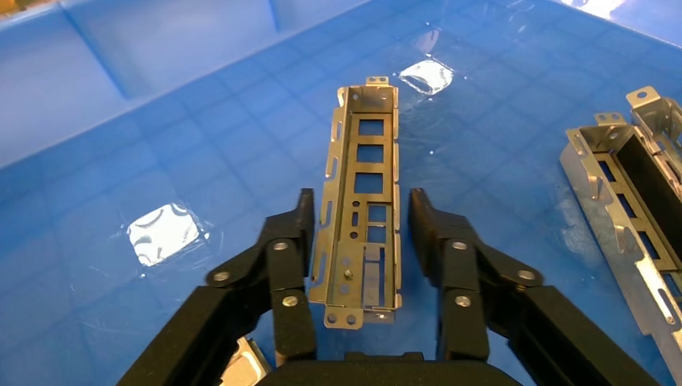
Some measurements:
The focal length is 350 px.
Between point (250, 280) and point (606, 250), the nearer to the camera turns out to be point (250, 280).
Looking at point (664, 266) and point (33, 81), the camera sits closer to point (664, 266).
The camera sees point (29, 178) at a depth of 21 cm.
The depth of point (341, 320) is 13 cm.
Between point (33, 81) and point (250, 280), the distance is 20 cm.
